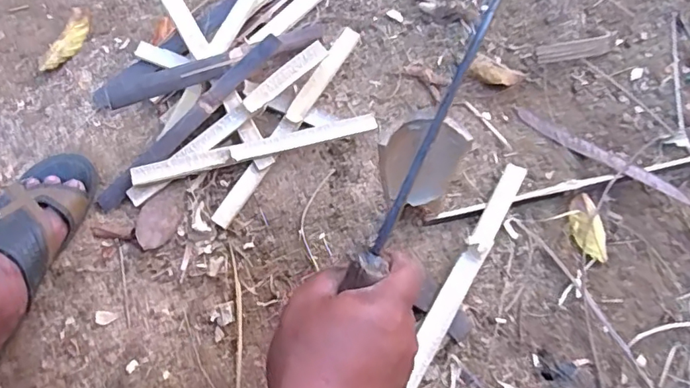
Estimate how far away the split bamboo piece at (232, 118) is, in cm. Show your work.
Opposite edges: (127, 194), (325, 48)
Actual size ≈ 32.8 cm
Apparent size = √((325 − 127)² + (194 − 48)²) = 246 px
Focal length ≈ 510 px
Depth = focal length × actual size ÷ apparent size = 510 × 32.8 ÷ 246 = 68.0 cm
